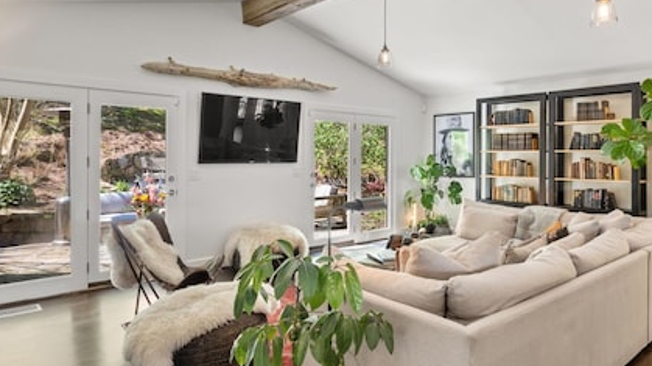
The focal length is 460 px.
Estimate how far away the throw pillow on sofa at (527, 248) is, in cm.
288.3
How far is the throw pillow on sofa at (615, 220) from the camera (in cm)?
377.5
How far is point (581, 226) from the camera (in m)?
3.61
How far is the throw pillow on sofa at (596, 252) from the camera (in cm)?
283.8
